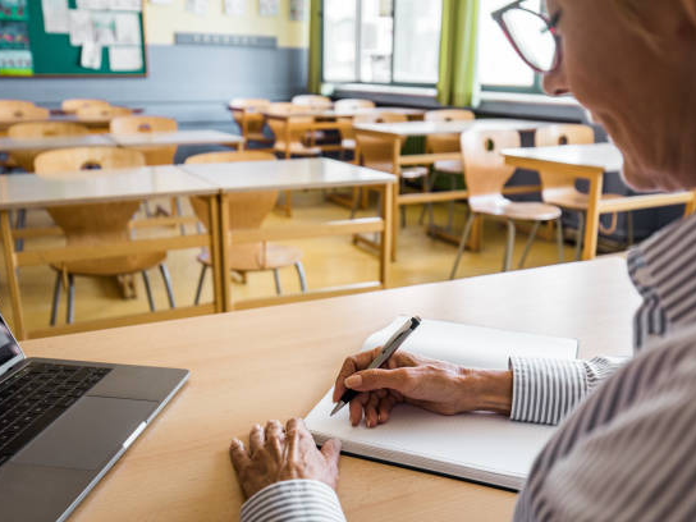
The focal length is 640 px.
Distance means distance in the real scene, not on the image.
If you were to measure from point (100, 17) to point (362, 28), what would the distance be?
8.94 ft

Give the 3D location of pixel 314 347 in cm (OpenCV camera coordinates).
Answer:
(-5, 13, 93)

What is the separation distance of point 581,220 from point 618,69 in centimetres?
324

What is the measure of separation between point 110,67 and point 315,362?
6703 millimetres

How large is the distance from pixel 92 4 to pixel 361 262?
14.6 feet

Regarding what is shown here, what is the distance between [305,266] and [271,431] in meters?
3.26

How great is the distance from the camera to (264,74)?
755cm

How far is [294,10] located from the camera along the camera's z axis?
24.6ft

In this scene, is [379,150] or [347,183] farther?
[379,150]

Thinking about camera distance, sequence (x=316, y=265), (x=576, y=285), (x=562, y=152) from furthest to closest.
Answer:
(x=316, y=265)
(x=562, y=152)
(x=576, y=285)

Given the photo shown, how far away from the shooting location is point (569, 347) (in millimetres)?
906

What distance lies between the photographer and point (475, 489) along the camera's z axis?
0.63 metres

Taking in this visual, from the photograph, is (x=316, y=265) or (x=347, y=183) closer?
(x=347, y=183)

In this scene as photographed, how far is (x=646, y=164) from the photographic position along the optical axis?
0.46 m

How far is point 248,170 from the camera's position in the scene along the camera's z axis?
2.70m

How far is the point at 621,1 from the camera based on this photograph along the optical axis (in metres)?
0.39

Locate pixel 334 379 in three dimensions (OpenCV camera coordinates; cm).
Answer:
(-2, 15, 84)

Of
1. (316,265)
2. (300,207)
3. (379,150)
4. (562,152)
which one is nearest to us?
(562,152)

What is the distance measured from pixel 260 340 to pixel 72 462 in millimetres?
366

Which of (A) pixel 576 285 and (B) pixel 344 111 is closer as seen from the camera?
(A) pixel 576 285

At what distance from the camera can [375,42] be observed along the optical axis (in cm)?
682

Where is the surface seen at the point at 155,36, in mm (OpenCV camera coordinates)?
(-2084, -2430, 6893)

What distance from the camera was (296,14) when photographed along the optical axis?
751cm
